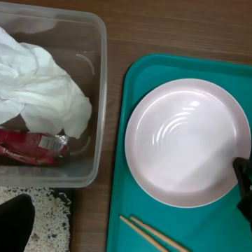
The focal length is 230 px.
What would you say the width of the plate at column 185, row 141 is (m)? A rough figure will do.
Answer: ~0.17 meters
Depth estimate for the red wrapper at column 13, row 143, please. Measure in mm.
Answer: ~305 millimeters
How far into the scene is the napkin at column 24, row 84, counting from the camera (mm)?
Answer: ~292 millimeters
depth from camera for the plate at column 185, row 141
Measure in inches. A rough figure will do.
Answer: ~14 inches
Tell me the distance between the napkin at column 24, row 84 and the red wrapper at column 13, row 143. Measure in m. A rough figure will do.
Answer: ~0.08 meters
